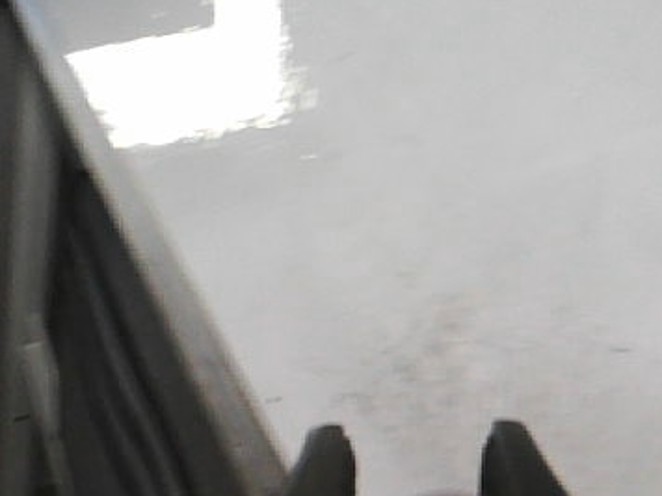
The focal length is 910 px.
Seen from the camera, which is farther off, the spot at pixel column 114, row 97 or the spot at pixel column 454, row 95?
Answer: spot at pixel column 114, row 97
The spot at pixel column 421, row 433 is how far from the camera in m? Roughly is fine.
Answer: 0.33
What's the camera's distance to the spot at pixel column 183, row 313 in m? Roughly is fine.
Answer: 0.44
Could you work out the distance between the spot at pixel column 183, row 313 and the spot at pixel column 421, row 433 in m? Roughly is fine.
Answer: 0.15
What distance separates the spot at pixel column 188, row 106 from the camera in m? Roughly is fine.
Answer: 0.53
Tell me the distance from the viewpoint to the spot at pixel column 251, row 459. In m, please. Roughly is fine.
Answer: 0.37
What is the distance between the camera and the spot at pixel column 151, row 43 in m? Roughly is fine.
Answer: 0.59
